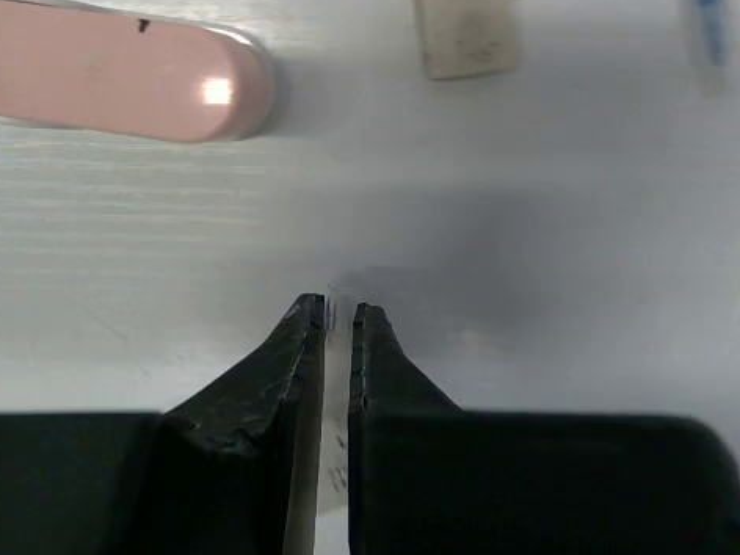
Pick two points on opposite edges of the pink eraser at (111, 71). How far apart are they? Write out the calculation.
True size: about 2.2 cm
Edge pixels: (103, 130), (119, 13)
Size in pixels = sqrt((119 - 103)^2 + (130 - 13)^2) = 118 px
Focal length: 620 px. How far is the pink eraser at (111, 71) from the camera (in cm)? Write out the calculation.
Depth = focal length * true size / size in pixels = 620 * 2.2 / 118 = 11.6 cm
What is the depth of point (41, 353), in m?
0.166
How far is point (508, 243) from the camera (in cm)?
16.6
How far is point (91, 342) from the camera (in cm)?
16.6
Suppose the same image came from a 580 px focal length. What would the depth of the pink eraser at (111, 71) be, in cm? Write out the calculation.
Depth = focal length * true size / size in pixels = 580 * 2.2 / 118 = 10.8 cm
